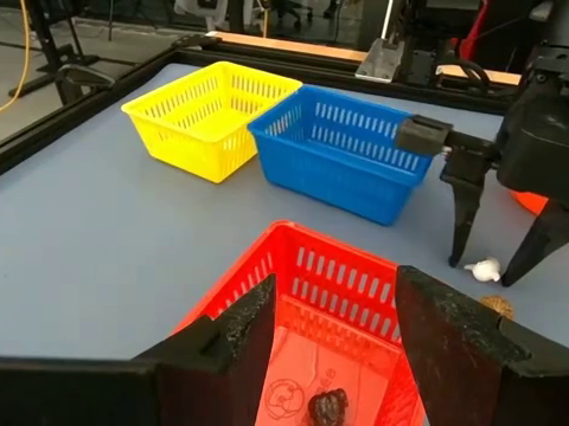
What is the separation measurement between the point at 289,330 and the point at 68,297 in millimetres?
153

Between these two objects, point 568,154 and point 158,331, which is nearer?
point 568,154

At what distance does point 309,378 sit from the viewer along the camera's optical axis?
0.221 meters

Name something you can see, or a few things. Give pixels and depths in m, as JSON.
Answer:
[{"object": "red basket", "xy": [317, 284], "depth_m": 0.246}, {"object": "dark trinket", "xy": [326, 406], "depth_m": 0.206}]

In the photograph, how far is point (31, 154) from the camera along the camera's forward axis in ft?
1.286

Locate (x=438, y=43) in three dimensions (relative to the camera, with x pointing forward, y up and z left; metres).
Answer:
(0.484, 0.217, -0.196)

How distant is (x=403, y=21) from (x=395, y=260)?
34.9 centimetres

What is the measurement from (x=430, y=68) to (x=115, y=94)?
0.405 metres

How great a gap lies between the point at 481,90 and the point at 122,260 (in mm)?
478

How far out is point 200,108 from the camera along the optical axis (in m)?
0.440

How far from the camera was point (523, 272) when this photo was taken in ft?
0.867

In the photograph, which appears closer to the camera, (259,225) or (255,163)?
(259,225)

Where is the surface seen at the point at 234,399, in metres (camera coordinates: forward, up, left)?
(0.066, -0.032, 0.009)

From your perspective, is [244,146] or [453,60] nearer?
[244,146]

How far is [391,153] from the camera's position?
14.96 inches

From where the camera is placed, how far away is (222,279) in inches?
8.00

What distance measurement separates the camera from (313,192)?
34.1cm

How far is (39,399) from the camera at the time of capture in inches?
1.48
